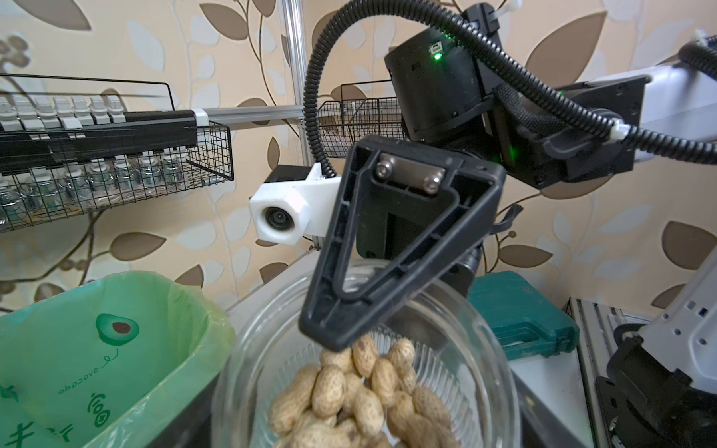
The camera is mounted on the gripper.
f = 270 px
**Question:** dist point 220,447 to point 235,292 (centimetres)?
**Answer:** 68.5

**Question:** Which of point 235,292 and point 676,117 is the camera farther from?
**Answer:** point 235,292

**Question:** What distance separates point 386,313 from the camera (centimetres)?
**Answer:** 8.0

**Question:** How far off is point 115,230 from whoever took this picture (centimetres)?
**Answer:** 47.2

**Question:** Estimate how far from the lens point 519,446 is. I need it in centimetres.
**Answer:** 6.5

**Question:** Give me the depth of point 672,38. I need it in centimetres.
**Answer:** 39.4

**Question:** Can you tell how far point 220,447 is from the camera (centimetres)?
**Answer:** 7.3

